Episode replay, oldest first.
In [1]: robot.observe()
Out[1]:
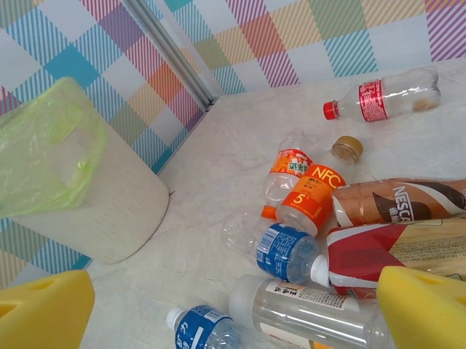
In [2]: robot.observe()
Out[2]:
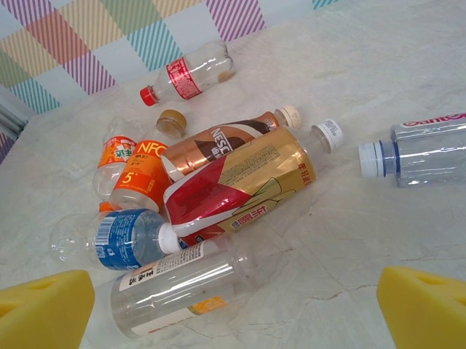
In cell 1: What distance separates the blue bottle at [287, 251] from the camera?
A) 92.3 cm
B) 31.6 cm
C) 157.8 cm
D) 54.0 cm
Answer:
B
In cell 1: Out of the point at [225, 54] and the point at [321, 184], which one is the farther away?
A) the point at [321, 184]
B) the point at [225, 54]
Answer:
B
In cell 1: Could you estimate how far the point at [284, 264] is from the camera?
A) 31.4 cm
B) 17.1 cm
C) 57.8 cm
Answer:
A
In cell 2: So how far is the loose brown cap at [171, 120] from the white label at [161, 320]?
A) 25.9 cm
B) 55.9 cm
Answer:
A
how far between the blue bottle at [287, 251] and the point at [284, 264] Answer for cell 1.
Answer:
1.5 cm
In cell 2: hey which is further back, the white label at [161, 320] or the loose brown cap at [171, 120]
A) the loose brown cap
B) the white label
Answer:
A
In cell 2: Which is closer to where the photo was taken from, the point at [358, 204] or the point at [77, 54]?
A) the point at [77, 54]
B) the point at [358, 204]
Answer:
B
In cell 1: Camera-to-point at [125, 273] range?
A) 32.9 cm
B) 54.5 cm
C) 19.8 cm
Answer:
B
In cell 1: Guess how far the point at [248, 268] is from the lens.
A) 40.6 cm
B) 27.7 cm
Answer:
A
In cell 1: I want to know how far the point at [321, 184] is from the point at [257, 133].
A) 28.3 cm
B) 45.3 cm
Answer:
A
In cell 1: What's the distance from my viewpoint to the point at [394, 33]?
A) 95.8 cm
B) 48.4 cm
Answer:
B
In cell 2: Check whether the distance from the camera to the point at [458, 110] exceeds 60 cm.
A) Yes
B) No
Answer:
B
